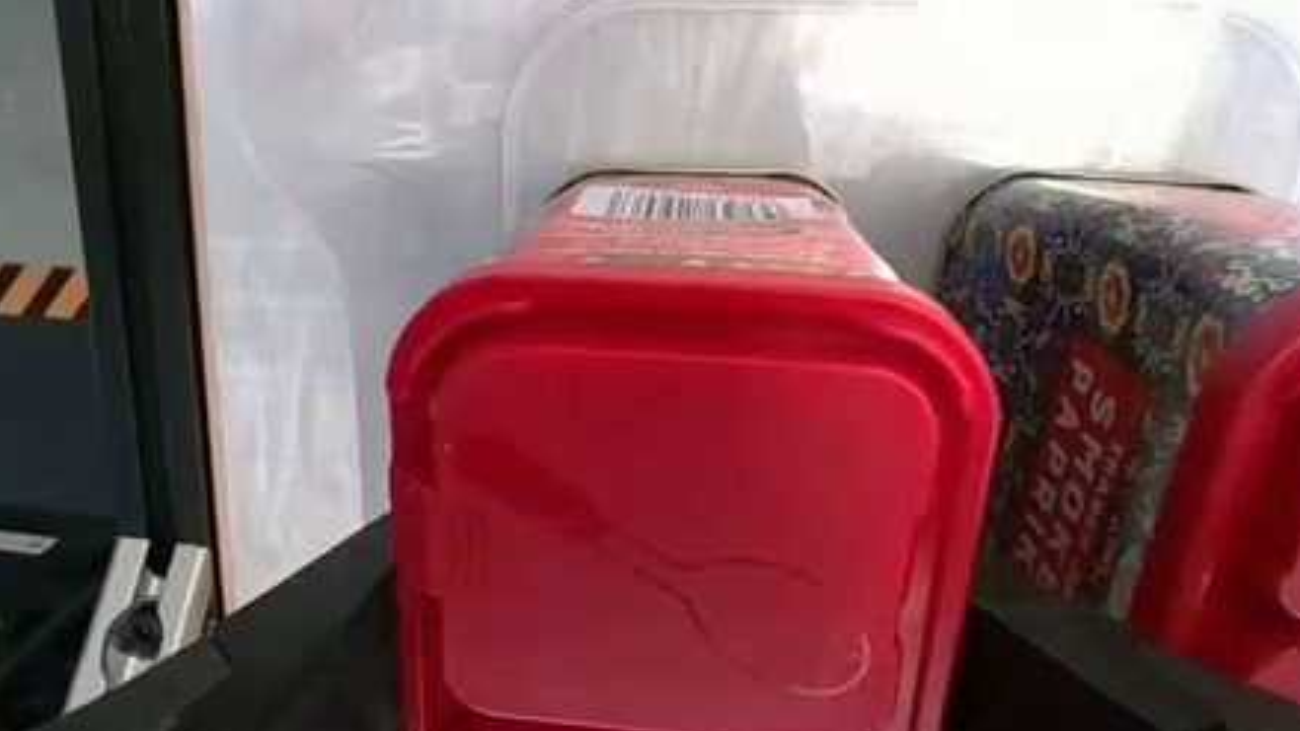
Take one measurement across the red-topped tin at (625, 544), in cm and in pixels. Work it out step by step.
Physical span ~ 4.5 cm
Opposite edges: (399, 542), (973, 548)
Span in the image = sqrt((973 - 399)**2 + (548 - 542)**2) = 574 px
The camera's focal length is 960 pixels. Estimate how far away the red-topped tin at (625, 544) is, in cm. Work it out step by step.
Depth = focal length * physical span / span in the image = 960 * 4.5 / 574 = 7.5 cm
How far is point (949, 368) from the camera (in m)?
0.068
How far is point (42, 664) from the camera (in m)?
0.295
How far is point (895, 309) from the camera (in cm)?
6.8
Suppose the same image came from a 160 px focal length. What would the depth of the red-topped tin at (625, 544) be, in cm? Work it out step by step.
Depth = focal length * physical span / span in the image = 160 * 4.5 / 574 = 1.3 cm
